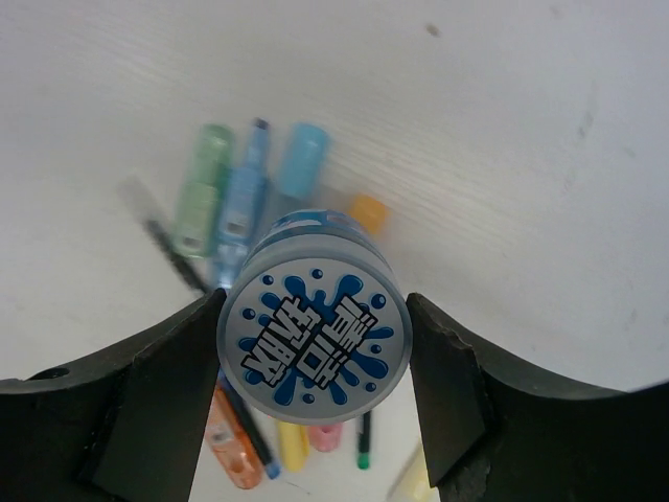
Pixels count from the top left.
How far apart, point to point, are the roll at 313,350 and the spot at pixel 473,164, in cm? Return JSON.
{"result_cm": 18.3}
How far apart, point to point, are the spot at pixel 389,433 and the spot at pixel 107,289, in cm? Return JSON.
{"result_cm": 22.5}
How far apart, point to point, are the spot at pixel 478,278 and the spot at pixel 216,323, in cm? Return JSON.
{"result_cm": 19.5}
How far apart, point to point, are the spot at pixel 524,107 and the spot at pixel 512,433, in cm? Return JSON.
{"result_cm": 24.5}
